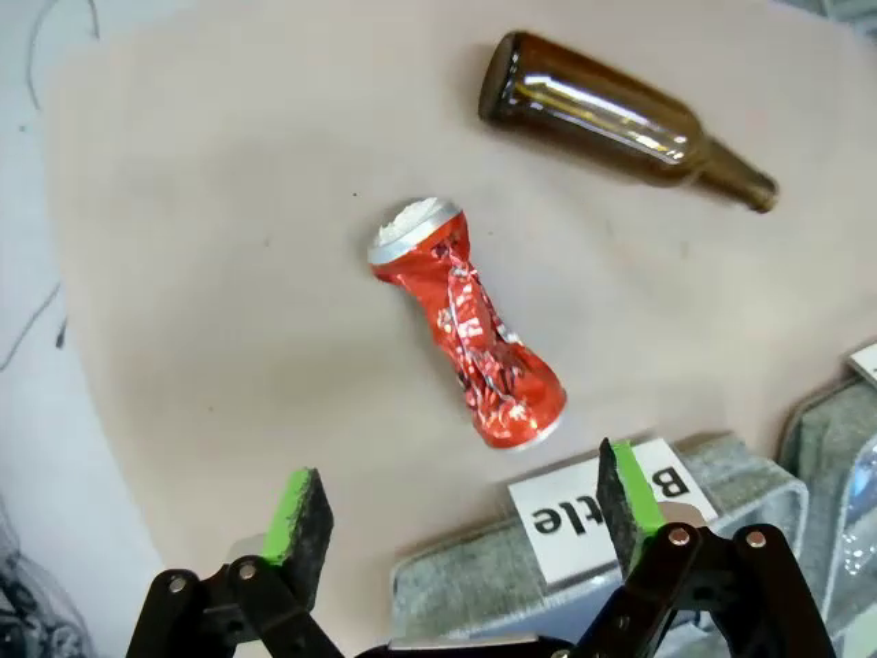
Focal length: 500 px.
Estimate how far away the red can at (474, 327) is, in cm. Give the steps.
Actual size ≈ 13.1 cm
Edge pixels: (398, 212), (546, 437)
Apparent size = √((546 - 398)² + (437 - 212)²) = 269 px
Distance = focal length × actual size / apparent size = 500 × 13.1 / 269 = 24.3 cm
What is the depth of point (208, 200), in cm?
23.3
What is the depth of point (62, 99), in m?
0.200
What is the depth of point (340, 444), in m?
0.274
